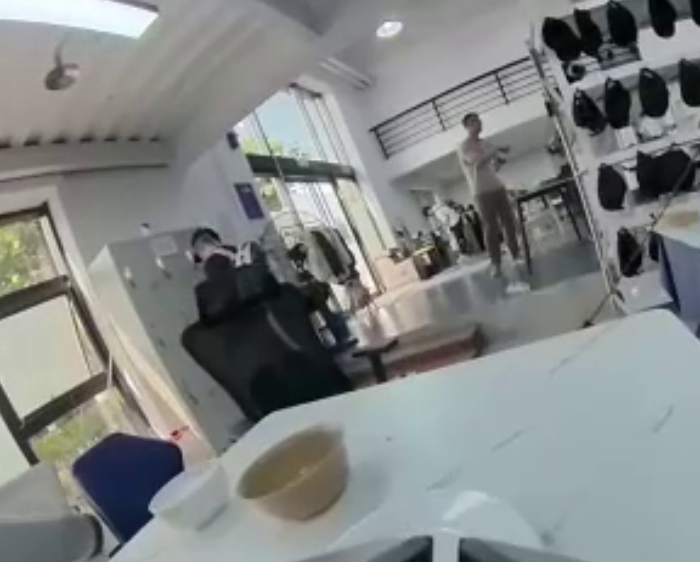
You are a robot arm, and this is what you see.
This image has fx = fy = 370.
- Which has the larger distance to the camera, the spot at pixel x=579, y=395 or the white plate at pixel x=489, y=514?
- The spot at pixel x=579, y=395
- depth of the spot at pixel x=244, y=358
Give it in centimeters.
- 140.7 cm
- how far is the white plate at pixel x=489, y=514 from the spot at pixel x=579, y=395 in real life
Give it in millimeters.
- 154 mm
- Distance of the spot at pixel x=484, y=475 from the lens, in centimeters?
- 23.3 cm
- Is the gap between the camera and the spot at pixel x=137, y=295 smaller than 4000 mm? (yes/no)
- Yes
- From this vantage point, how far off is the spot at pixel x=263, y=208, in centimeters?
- 470.4 cm
